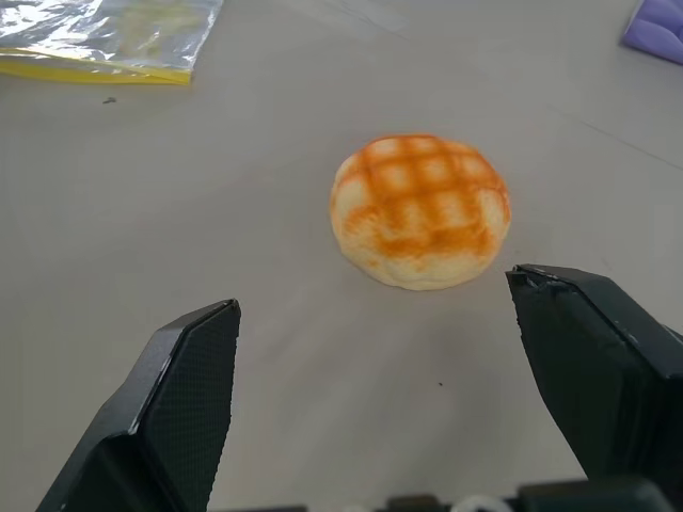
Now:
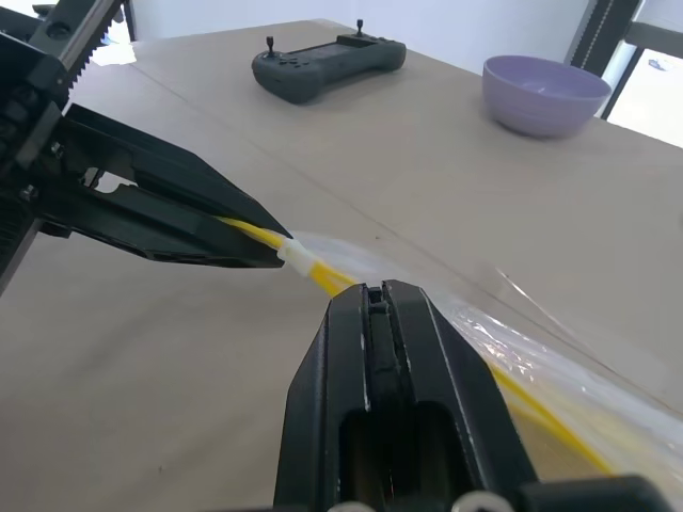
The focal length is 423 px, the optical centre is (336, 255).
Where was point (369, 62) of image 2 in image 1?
out of view
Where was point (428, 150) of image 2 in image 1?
out of view
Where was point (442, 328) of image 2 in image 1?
on the gripper
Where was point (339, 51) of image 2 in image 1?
out of view
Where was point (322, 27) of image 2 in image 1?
out of view
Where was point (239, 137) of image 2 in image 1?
out of view
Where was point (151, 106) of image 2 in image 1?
out of view
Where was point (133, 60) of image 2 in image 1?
out of view
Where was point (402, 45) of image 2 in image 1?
out of view
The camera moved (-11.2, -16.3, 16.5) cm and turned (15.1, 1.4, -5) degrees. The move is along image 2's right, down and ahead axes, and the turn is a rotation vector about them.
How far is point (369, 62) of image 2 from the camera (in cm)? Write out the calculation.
In image 1: out of view, so can't triangulate
Depth ≈ 49.4 cm
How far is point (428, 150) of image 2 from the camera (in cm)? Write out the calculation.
In image 1: out of view, so can't triangulate
Depth ≈ 39.1 cm
